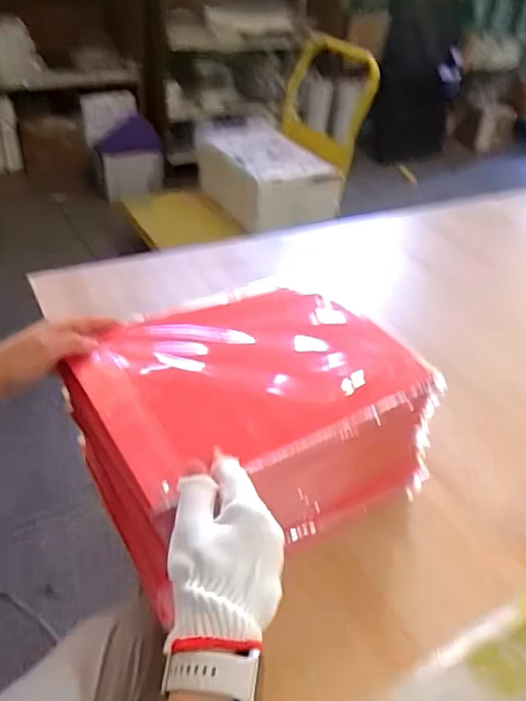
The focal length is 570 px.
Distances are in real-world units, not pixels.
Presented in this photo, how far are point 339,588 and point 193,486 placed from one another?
229 mm

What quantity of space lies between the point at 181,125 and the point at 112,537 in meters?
1.976

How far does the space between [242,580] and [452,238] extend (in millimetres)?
931

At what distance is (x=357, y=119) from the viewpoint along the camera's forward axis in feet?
8.163

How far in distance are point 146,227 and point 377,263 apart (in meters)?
1.996

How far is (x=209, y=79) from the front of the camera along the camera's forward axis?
2.697m

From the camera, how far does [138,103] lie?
2631mm

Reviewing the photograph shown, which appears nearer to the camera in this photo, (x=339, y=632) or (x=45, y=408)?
(x=339, y=632)

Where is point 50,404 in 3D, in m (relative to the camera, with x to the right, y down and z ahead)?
(-0.569, 0.145, 1.526)

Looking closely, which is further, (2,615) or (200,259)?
(2,615)

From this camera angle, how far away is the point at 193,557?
358 millimetres

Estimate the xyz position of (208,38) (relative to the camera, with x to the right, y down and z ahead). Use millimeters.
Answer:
(-236, -1362, 2512)

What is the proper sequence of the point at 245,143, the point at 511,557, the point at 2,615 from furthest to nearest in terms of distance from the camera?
1. the point at 245,143
2. the point at 2,615
3. the point at 511,557

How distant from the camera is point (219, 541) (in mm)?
365

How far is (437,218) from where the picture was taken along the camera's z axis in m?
1.182

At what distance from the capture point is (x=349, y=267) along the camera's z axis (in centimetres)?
106.2

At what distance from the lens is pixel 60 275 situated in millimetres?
917

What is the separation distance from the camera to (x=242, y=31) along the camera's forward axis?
2481mm

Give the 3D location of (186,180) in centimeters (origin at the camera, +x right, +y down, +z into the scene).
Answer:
(-37.8, -84.0, 282.8)

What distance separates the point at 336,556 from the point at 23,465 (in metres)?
1.164

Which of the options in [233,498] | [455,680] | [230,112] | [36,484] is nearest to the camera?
[233,498]

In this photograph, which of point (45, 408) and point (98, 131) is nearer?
point (45, 408)

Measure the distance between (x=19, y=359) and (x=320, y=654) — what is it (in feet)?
1.222
